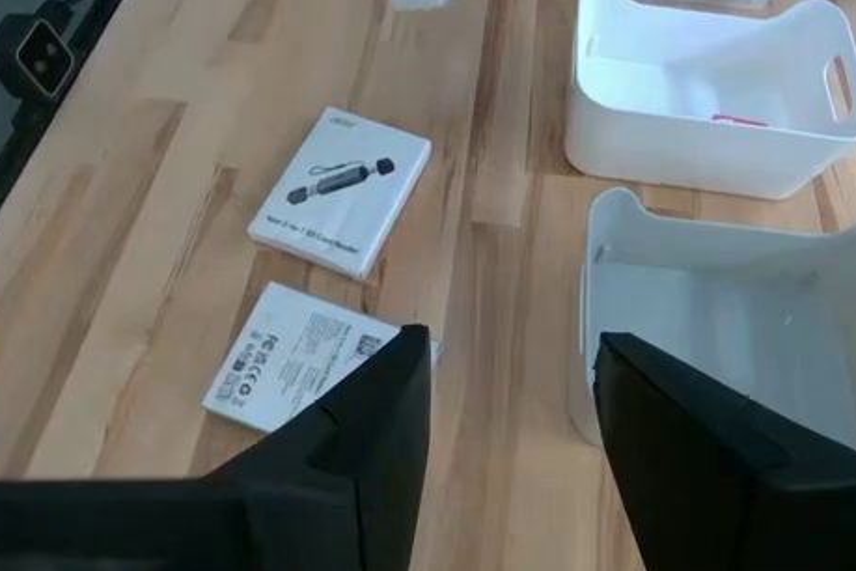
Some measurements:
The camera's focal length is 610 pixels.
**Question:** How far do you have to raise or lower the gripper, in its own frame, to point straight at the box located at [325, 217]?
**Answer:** Down by 69 millimetres

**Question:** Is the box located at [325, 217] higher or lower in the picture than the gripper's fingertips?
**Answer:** Higher

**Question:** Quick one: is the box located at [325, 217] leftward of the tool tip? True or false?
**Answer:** True

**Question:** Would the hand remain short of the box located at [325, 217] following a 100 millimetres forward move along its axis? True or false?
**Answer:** True

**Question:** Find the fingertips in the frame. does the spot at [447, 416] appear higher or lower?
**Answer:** Lower

